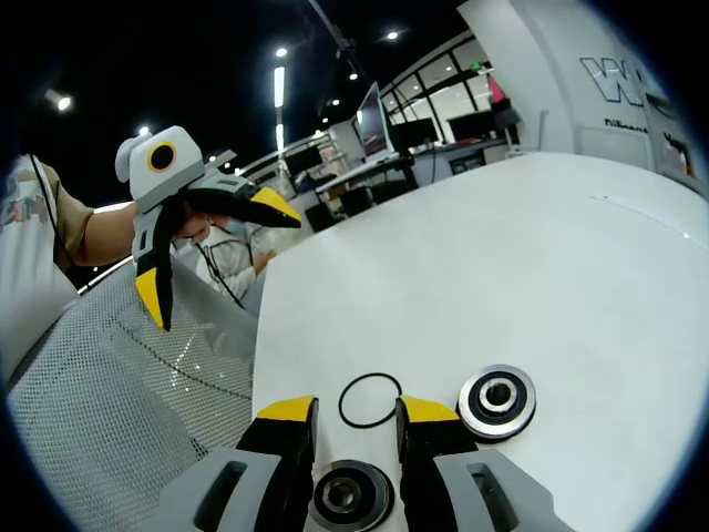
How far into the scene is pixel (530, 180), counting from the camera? 40.0 cm
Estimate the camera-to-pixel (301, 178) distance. 336.9 cm
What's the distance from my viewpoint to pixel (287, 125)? 371.2 cm
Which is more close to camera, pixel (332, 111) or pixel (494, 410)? pixel (494, 410)
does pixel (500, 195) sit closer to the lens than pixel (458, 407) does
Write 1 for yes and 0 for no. 0
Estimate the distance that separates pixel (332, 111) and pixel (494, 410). 514.0 cm
